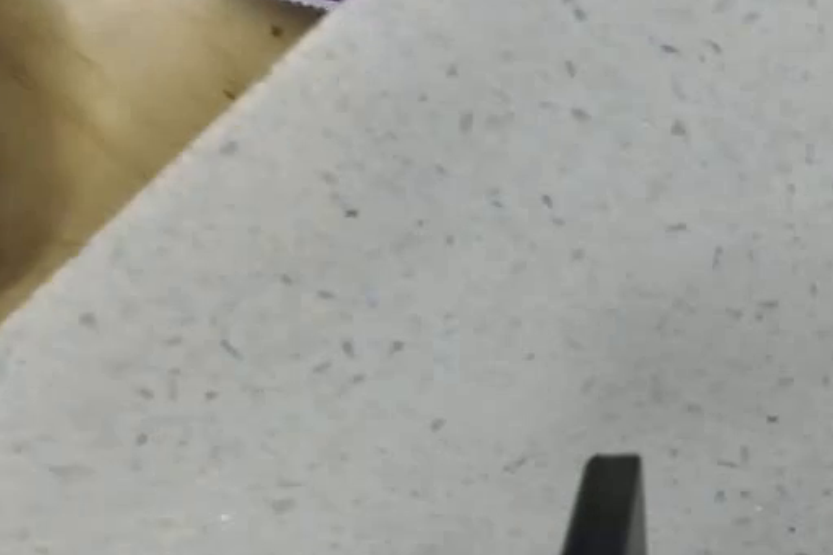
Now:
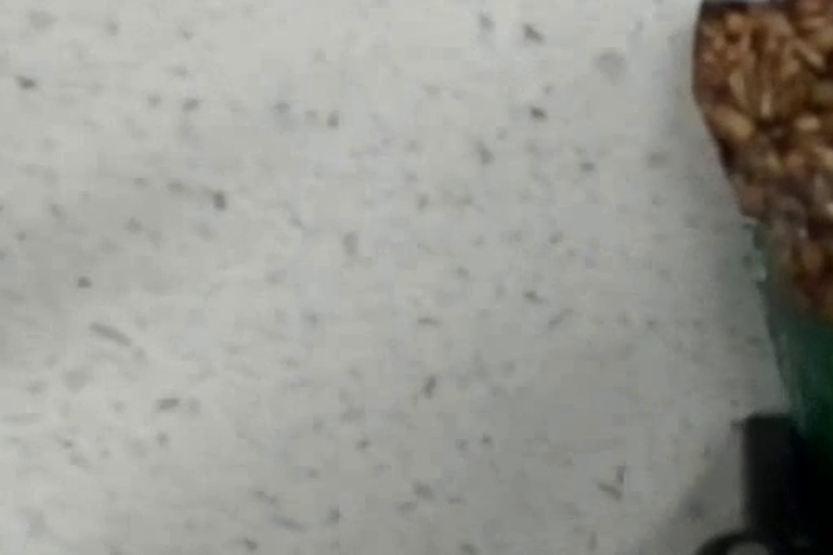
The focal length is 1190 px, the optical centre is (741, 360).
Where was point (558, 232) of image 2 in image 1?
out of view
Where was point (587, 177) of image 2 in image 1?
out of view
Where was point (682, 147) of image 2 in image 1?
out of view
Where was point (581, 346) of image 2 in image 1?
out of view
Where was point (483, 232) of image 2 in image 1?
out of view
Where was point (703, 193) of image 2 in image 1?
out of view
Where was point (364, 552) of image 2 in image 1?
out of view
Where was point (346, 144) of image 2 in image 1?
out of view
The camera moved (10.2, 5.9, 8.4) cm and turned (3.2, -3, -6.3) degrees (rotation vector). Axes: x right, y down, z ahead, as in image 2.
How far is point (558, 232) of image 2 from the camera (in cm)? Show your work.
Same point in image 1: out of view, so can't triangulate
Estimated depth ≈ 15.6 cm
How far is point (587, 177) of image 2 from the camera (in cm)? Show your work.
Same point in image 1: out of view, so can't triangulate
Estimated depth ≈ 15.4 cm
